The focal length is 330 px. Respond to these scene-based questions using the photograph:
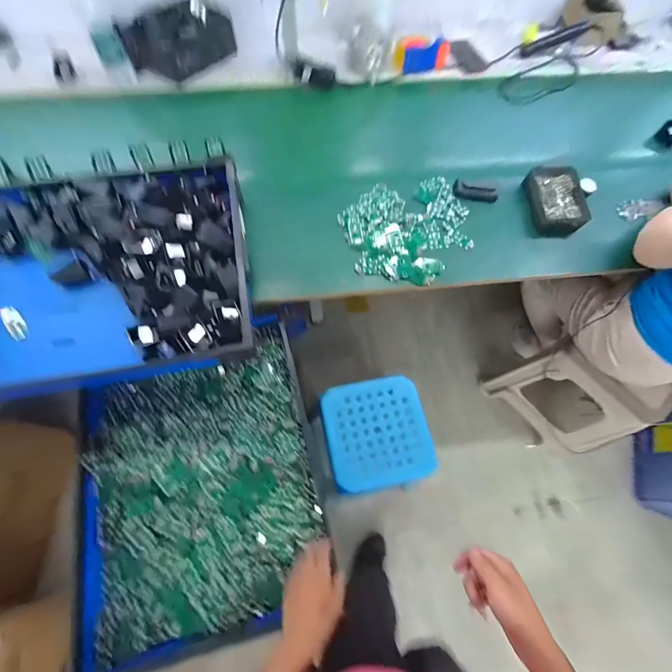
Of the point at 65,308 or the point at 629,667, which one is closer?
the point at 65,308

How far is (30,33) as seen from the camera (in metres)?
0.97

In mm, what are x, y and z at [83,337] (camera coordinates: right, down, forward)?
(-557, 2, 734)

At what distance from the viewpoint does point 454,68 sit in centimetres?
109.1

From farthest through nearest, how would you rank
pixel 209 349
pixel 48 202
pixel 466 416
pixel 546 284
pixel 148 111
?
pixel 466 416 → pixel 546 284 → pixel 148 111 → pixel 48 202 → pixel 209 349

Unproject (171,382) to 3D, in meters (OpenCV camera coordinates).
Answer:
(-0.375, 0.106, 0.759)

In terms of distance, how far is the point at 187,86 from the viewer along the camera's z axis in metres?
0.94

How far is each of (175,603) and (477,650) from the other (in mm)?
966

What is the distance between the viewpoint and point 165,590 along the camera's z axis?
619 mm

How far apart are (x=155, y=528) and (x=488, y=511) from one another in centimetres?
118.7

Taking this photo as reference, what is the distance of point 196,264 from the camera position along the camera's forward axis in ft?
2.18

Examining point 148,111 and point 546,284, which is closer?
point 148,111

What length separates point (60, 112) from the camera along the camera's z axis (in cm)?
90.8

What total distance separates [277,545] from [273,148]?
3.286ft

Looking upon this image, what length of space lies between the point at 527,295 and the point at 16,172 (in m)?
1.48

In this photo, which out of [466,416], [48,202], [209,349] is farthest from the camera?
[466,416]

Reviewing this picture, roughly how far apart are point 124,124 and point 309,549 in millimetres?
1123

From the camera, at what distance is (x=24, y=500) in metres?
0.98

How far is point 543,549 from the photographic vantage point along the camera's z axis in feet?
3.97

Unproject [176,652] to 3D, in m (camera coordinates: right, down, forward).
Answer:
(-0.274, 0.544, 0.572)

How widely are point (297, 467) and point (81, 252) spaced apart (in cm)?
63.3

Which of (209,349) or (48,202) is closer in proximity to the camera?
(209,349)

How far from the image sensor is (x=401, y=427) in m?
0.90
